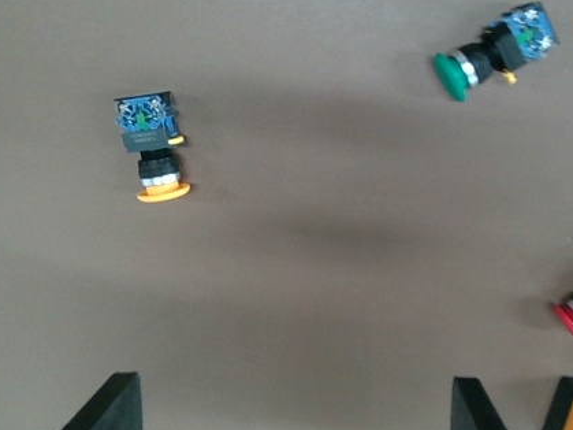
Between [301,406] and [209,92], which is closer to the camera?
[209,92]

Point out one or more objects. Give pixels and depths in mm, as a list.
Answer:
- yellow button [153,145]: 391 mm

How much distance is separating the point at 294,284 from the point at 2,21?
0.30 metres

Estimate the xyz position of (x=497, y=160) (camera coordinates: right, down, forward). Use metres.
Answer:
(0.164, -0.042, 0.396)

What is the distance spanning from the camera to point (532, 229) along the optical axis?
0.41 metres

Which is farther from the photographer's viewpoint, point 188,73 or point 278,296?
point 278,296

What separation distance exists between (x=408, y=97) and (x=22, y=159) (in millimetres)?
306

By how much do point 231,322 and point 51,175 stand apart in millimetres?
190

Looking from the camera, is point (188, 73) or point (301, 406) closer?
point (188, 73)

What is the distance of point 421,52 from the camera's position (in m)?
0.38

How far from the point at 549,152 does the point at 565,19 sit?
9.8 cm

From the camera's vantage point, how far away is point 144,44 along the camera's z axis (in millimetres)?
395

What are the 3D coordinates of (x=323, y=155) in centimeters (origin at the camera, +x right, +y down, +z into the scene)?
(2.9, -4.6, 41.0)

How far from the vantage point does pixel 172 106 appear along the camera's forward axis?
40.8cm

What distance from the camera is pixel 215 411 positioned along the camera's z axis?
502 mm

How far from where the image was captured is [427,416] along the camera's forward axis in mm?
483

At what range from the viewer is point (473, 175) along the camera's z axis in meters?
0.40

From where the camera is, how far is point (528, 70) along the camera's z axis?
1.218 ft
